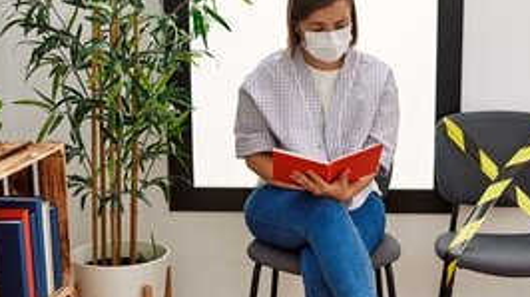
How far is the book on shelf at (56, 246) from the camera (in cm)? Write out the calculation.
Endpoints: (53, 204), (58, 289)
Physical span ≈ 22.6 cm
Span in the image = √((58 - 53)² + (289 - 204)²) = 85 px
Focal length ≈ 940 px
Depth = focal length · physical span / span in the image = 940 · 22.6 / 85 = 249.9 cm
